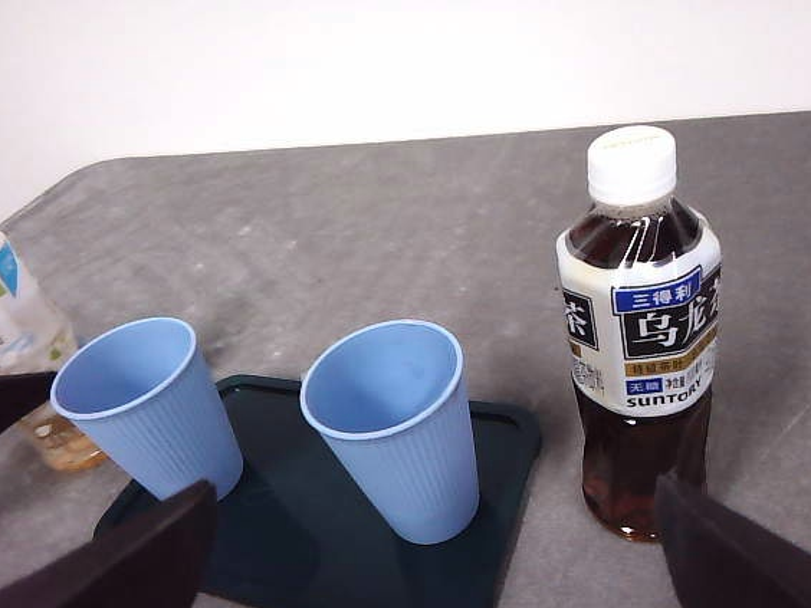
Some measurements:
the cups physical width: 77 mm
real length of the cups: 122 mm
